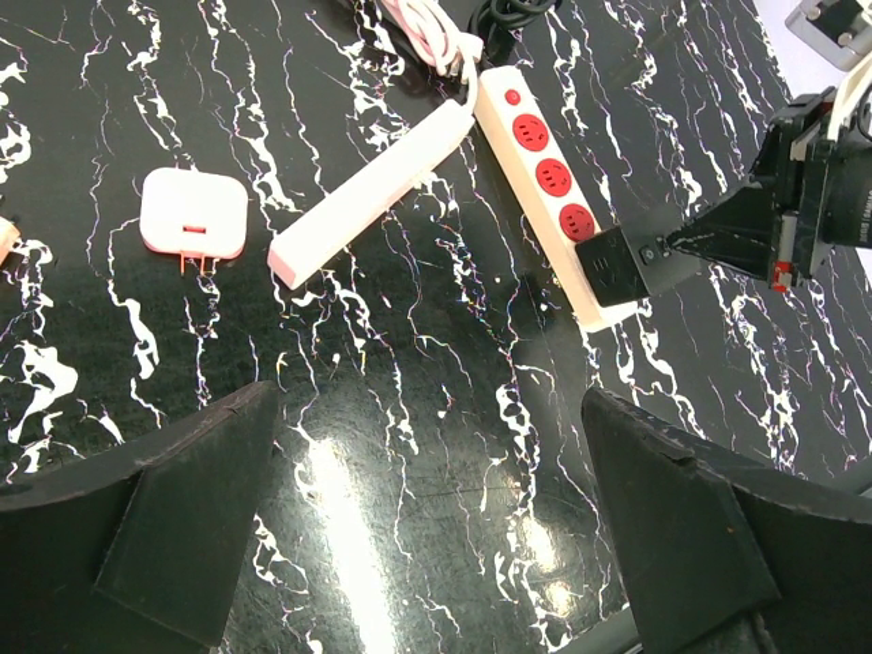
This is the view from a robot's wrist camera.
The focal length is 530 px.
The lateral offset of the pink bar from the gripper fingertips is 5 cm left.
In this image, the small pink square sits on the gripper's left.
